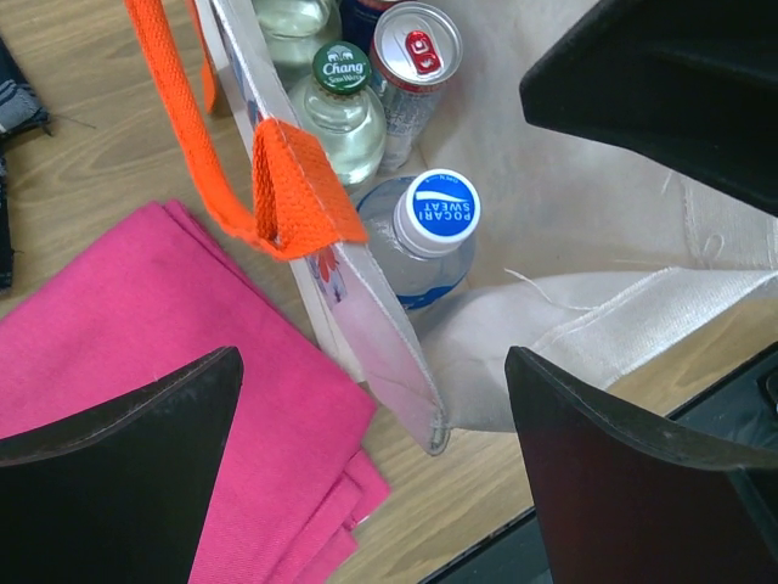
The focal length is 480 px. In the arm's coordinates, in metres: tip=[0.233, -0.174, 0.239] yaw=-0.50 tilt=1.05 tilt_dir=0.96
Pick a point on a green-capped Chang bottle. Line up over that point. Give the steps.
Green-capped Chang bottle: at (336, 106)
Going straight down, the gripper lands at: (331, 370)
Gap right in the picture: about -0.009 m
Gap up in the picture: about 0.124 m
Picture right, in the arm's axes = (cos(yaw), sin(yaw)) = (cos(-0.50), sin(-0.50)) = (0.878, -0.479)
Picture up, in the arm's axes = (-sin(yaw), cos(yaw)) = (0.479, 0.878)
Move = gap right * picture right + gap up * picture up = -0.009 * (0.878, -0.479) + 0.124 * (0.479, 0.878) = (0.051, 0.113) m
Goal = tip + move = (0.233, -0.174) + (0.051, 0.113) = (0.284, -0.061) m
Distance to move = sqrt(0.051^2 + 0.113^2) = 0.124 m
Lined up to begin with (within 0.02 m)? 0.124 >= 0.02, so no
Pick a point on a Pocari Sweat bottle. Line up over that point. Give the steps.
Pocari Sweat bottle: at (419, 219)
Going straight down, the gripper lands at: (331, 370)
Gap right in the picture: about 0.020 m
Gap up in the picture: about 0.051 m
Picture right, in the arm's axes = (cos(yaw), sin(yaw)) = (cos(-0.50), sin(-0.50)) = (0.878, -0.479)
Picture up, in the arm's axes = (-sin(yaw), cos(yaw)) = (0.479, 0.878)
Move = gap right * picture right + gap up * picture up = 0.020 * (0.878, -0.479) + 0.051 * (0.479, 0.878) = (0.042, 0.035) m
Goal = tip + move = (0.233, -0.174) + (0.042, 0.035) = (0.275, -0.139) m
Distance to move = sqrt(0.042^2 + 0.035^2) = 0.055 m
Lined up to begin with (within 0.02 m)? 0.055 >= 0.02, so no
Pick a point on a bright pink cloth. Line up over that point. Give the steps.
Bright pink cloth: at (152, 297)
Going straight down, the gripper lands at: (331, 370)
Gap right in the picture: about -0.123 m
Gap up in the picture: about 0.047 m
Picture right, in the arm's axes = (cos(yaw), sin(yaw)) = (cos(-0.50), sin(-0.50)) = (0.878, -0.479)
Picture up, in the arm's axes = (-sin(yaw), cos(yaw)) = (0.479, 0.878)
Move = gap right * picture right + gap up * picture up = -0.123 * (0.878, -0.479) + 0.047 * (0.479, 0.878) = (-0.085, 0.100) m
Goal = tip + move = (0.233, -0.174) + (-0.085, 0.100) = (0.148, -0.074) m
Distance to move = sqrt((-0.085)^2 + 0.100^2) = 0.131 m
Lined up to begin with (within 0.02 m)? 0.131 >= 0.02, so no
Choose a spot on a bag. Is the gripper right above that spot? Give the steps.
Bag: at (574, 206)
Going straight down, the gripper lands at: (331, 370)
Gap right in the picture: about 0.112 m
Gap up in the picture: about 0.079 m
Picture right, in the arm's axes = (cos(yaw), sin(yaw)) = (cos(-0.50), sin(-0.50)) = (0.878, -0.479)
Picture up, in the arm's axes = (-sin(yaw), cos(yaw)) = (0.479, 0.878)
Move = gap right * picture right + gap up * picture up = 0.112 * (0.878, -0.479) + 0.079 * (0.479, 0.878) = (0.136, 0.016) m
Goal = tip + move = (0.233, -0.174) + (0.136, 0.016) = (0.369, -0.158) m
Distance to move = sqrt(0.136^2 + 0.016^2) = 0.137 m
Lined up (within 0.02 m)? 0.137 >= 0.02, so no
